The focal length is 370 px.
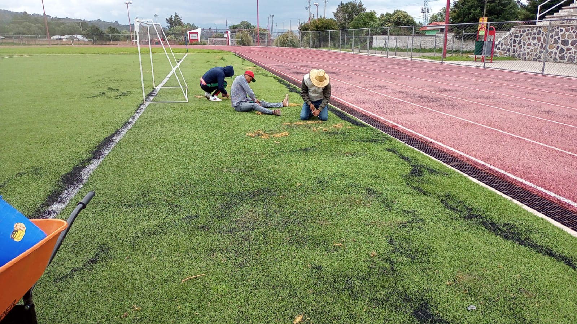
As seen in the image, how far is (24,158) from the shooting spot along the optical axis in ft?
17.1

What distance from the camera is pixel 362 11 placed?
245 ft

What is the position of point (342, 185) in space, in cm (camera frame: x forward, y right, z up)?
(442, 63, -28)

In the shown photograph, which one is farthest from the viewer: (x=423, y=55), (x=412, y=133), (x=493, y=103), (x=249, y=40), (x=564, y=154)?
(x=249, y=40)

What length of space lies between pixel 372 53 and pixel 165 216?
103 feet

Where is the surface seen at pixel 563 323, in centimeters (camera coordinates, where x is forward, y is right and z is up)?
(235, 173, -101)

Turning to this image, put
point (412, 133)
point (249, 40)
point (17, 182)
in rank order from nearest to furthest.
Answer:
point (17, 182) < point (412, 133) < point (249, 40)

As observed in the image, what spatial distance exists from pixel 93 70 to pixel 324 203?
17.2 metres

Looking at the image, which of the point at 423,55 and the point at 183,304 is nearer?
the point at 183,304

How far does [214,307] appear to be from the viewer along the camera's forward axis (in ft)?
8.09

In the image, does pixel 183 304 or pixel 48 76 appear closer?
pixel 183 304

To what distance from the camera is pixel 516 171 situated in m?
5.05

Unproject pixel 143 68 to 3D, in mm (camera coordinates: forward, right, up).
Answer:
(18172, -7037, 4534)

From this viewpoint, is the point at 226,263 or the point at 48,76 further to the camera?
the point at 48,76

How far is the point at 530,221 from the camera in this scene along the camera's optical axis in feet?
11.9

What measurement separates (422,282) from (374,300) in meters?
0.44

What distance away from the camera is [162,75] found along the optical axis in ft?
51.3

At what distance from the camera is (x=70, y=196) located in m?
4.07

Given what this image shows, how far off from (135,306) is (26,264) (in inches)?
36.1

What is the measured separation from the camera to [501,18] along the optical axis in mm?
43438

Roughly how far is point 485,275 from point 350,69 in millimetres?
17210

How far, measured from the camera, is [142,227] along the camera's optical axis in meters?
3.45

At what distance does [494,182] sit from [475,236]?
160 cm
